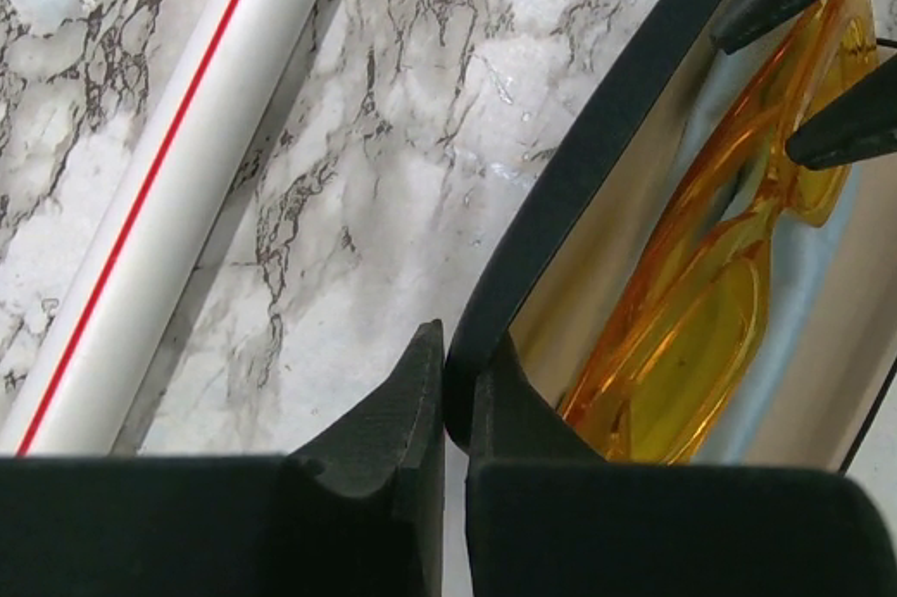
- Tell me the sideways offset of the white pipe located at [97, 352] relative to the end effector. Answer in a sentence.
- The side-to-side move that centers the gripper on the white pipe is 9.3 cm left.
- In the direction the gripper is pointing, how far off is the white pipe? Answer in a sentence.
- The white pipe lies ahead of the gripper tips, along the gripper axis, by 0.7 cm.
